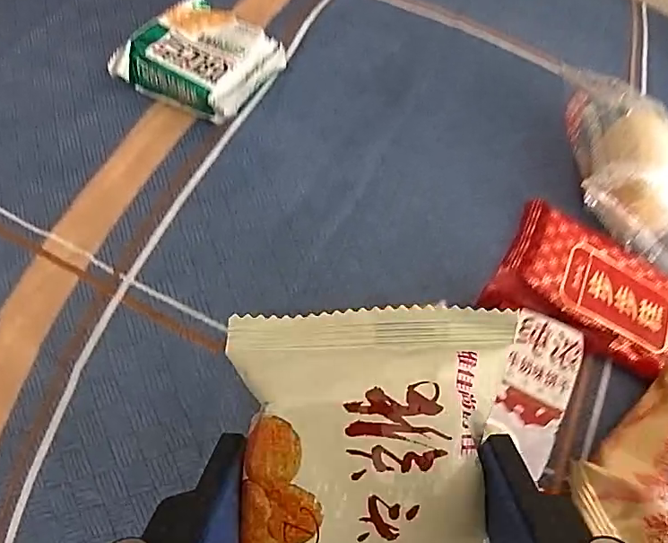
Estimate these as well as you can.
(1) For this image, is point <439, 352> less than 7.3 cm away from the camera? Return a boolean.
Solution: false
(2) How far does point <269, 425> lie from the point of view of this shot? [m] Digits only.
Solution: 0.104
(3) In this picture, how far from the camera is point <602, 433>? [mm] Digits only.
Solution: 204
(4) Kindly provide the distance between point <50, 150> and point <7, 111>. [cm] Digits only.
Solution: 4.6
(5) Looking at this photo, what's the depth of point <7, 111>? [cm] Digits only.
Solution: 24.7
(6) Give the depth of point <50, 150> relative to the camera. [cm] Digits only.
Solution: 23.8
